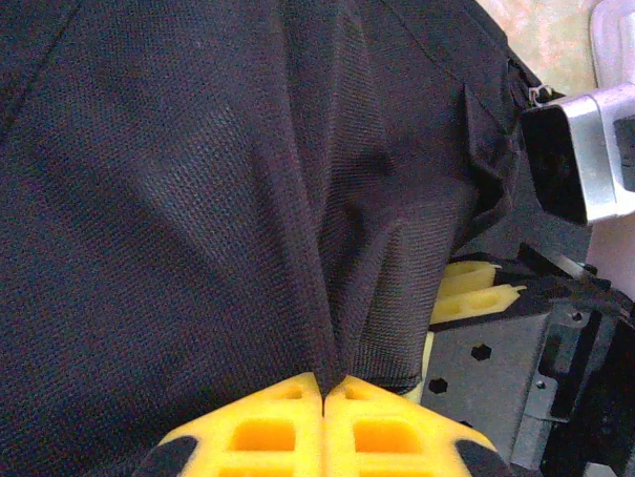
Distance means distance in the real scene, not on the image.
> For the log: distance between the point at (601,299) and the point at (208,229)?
Around 4.6 inches.
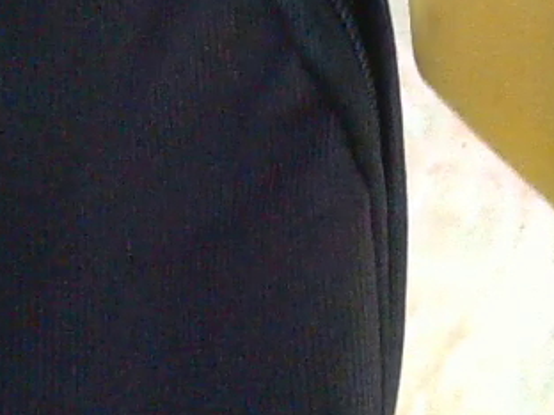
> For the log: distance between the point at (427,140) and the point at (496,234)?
Around 1.8 inches.
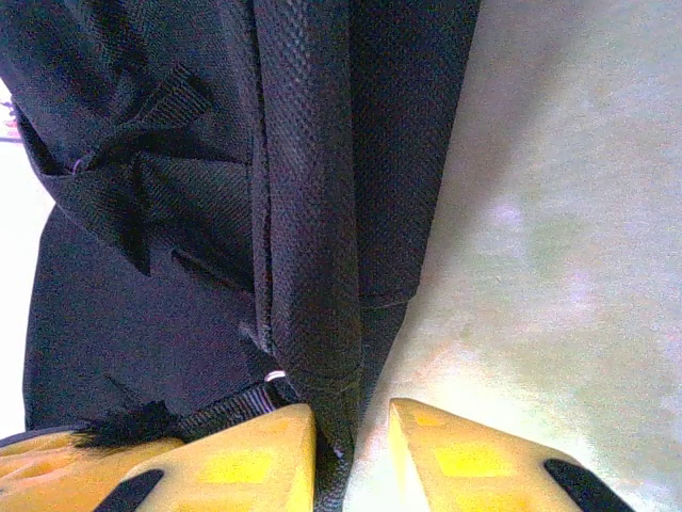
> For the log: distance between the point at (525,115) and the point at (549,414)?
Around 2.6 inches.
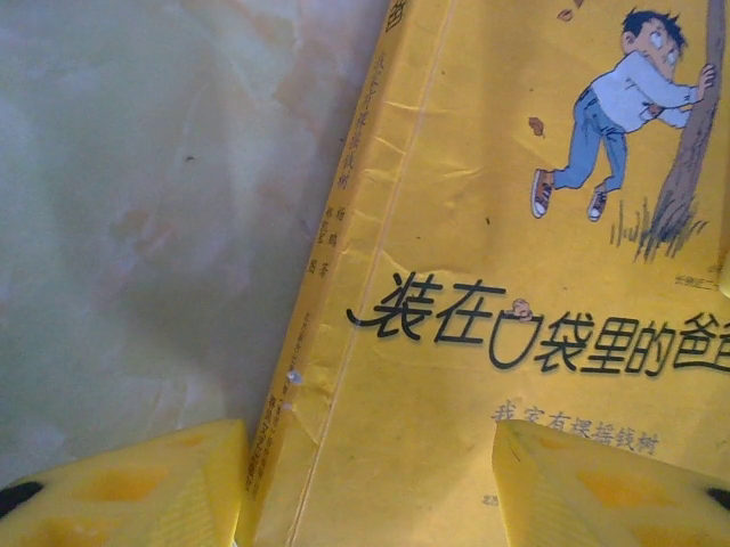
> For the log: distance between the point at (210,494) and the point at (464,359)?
Around 2.2 inches.
